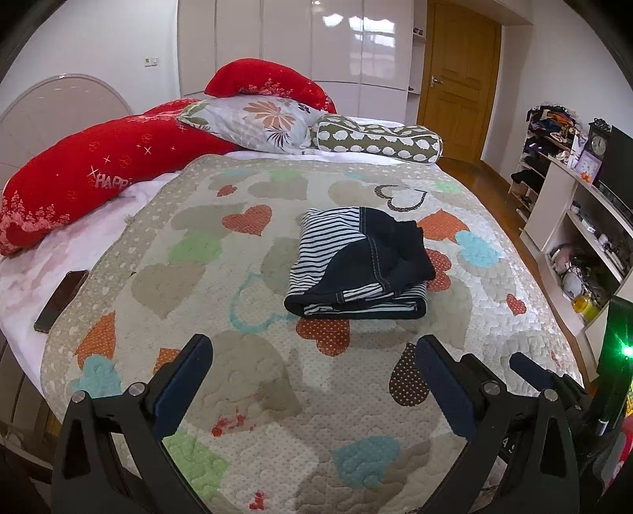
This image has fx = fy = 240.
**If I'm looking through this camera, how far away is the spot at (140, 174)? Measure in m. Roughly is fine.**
0.54 m

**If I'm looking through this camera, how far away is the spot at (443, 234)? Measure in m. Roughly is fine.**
0.39 m

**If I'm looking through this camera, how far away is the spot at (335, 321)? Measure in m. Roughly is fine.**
0.27 m

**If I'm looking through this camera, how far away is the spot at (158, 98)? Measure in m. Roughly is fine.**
1.42 m

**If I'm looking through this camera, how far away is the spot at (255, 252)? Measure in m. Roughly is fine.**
0.35 m

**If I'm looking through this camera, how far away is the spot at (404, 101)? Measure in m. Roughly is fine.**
1.67 m

